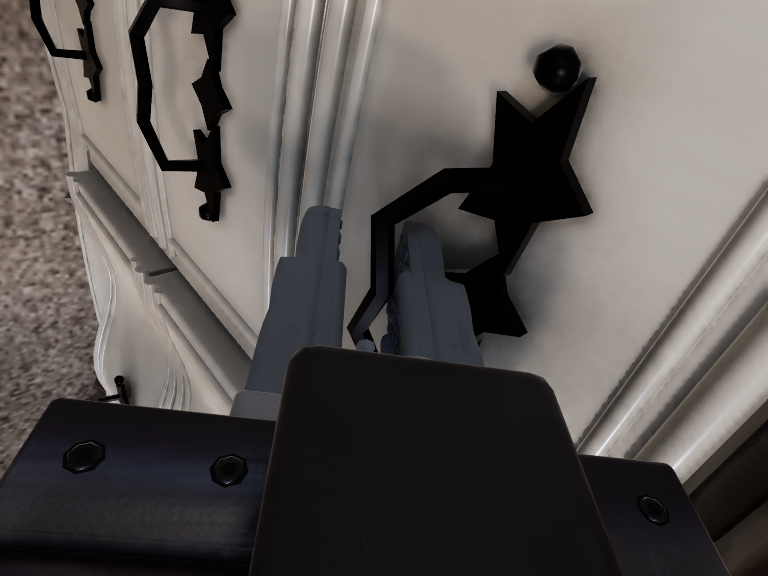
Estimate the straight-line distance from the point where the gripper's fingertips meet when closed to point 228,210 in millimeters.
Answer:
140

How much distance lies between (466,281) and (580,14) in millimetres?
73

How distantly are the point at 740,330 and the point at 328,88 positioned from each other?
5.50 inches

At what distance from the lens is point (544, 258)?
0.438 ft

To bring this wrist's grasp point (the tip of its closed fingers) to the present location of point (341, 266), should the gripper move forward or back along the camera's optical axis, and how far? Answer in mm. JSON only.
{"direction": "back", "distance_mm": 32}

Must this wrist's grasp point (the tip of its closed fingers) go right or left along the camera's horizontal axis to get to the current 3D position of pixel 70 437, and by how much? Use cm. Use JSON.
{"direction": "left", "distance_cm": 3.4}

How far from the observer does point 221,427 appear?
0.230ft

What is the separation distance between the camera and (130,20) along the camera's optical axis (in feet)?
0.919

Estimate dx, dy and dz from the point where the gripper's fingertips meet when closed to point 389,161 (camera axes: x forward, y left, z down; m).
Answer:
(0.009, -0.008, -0.031)

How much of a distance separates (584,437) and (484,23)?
114 mm

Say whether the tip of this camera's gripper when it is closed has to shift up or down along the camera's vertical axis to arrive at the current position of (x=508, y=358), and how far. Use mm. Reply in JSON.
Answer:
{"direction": "down", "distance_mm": 33}

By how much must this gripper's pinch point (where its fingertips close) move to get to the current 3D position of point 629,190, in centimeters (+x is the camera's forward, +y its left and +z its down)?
(-4.4, -6.1, -1.1)

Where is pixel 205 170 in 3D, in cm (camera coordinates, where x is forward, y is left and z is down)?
(26.4, 9.4, -6.2)

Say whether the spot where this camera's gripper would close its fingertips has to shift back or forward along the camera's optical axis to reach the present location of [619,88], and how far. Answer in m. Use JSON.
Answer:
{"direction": "back", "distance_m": 0.048}

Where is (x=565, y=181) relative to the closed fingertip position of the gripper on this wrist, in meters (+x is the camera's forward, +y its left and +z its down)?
(-0.039, -0.049, -0.014)

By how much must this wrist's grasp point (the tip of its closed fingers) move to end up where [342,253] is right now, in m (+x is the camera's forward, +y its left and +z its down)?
(0.043, 0.011, -0.003)

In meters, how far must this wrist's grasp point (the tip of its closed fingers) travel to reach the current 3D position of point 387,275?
0.020

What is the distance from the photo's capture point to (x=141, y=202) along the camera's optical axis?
0.380m

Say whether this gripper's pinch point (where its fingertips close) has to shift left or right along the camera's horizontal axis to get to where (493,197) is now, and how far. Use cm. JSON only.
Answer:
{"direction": "right", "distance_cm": 3.5}

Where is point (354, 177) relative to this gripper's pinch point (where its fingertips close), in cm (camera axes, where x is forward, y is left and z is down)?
(2.4, 0.5, -2.9)
